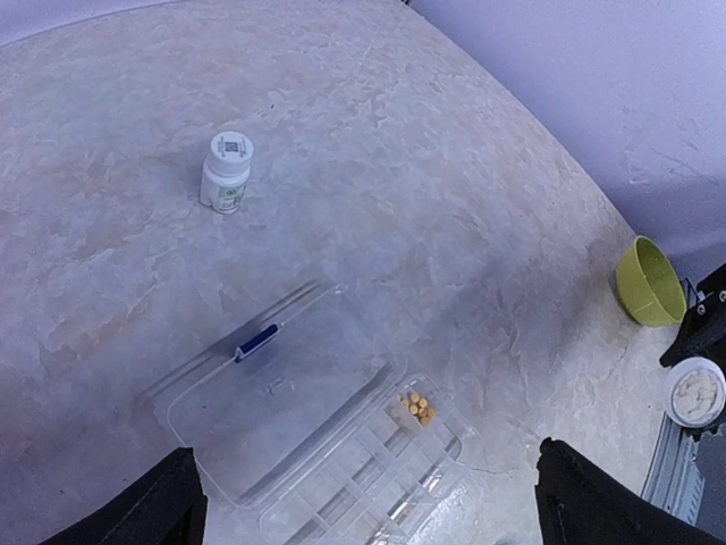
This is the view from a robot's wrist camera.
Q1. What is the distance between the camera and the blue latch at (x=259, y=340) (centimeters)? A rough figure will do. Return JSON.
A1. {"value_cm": 20}

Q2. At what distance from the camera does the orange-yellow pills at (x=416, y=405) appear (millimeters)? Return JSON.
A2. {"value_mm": 235}

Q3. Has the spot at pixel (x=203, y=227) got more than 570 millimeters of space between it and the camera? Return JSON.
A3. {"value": false}

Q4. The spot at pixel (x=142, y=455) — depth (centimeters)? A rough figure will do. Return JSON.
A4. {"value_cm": 16}

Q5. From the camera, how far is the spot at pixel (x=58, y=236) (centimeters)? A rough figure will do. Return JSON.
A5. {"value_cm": 19}

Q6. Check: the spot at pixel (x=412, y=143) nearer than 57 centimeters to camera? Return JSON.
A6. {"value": true}

